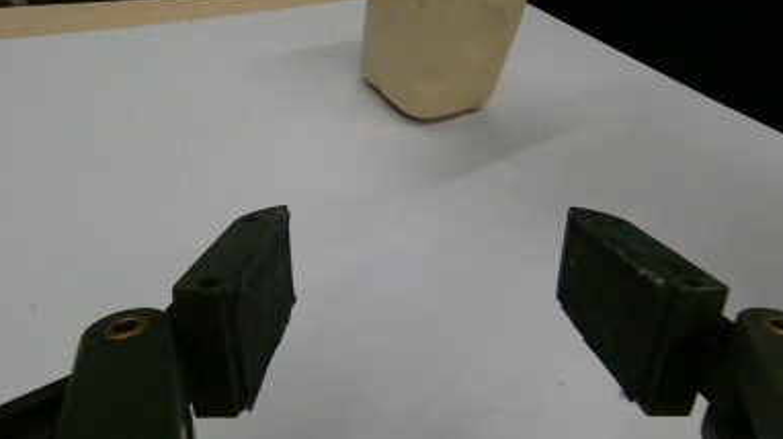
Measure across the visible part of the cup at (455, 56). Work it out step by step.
True span ≈ 10.0 cm
Edges: (361, 56), (507, 56)
Span in pixels = 507 − 361 = 146 px
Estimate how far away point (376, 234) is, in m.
0.228
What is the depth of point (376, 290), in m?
0.203
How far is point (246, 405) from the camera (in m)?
0.079
